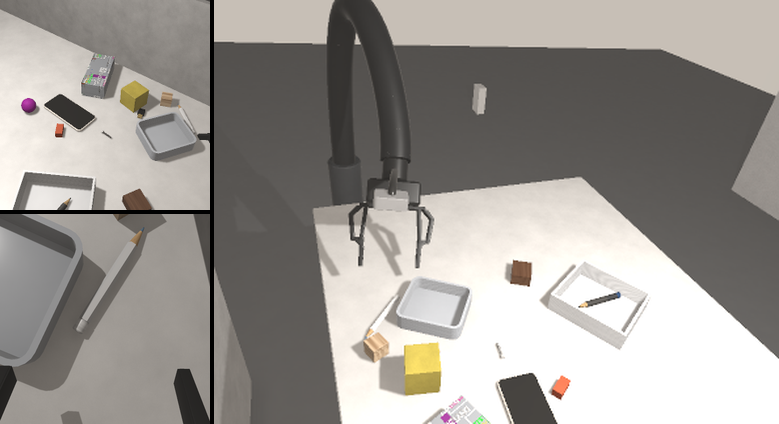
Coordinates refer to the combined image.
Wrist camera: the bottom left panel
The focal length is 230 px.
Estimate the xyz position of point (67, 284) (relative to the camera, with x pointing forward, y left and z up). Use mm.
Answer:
(176, 28, 26)

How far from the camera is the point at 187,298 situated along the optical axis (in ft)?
0.70

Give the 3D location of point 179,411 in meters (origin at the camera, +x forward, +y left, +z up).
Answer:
(0.200, -0.064, -0.081)

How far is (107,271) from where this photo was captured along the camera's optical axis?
21.1cm

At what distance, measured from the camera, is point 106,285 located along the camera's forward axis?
7.87 inches

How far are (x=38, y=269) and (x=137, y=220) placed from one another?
0.337 feet

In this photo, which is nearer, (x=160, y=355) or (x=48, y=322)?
(x=48, y=322)

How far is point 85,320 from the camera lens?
0.20m

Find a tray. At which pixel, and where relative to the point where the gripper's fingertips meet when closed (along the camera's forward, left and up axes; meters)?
[22,284], offset (0.057, 0.064, 0.064)

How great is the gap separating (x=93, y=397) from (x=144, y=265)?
0.12 meters

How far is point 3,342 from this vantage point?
194 millimetres

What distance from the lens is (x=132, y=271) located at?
0.21 m

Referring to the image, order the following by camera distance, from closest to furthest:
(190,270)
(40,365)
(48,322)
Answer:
(48,322) < (40,365) < (190,270)

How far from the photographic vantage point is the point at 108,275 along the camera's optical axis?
20.3 cm

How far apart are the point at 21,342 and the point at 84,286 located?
7.0 cm

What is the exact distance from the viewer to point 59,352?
20.0 centimetres

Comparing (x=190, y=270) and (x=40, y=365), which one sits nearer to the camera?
(x=40, y=365)

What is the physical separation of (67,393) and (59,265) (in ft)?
0.36
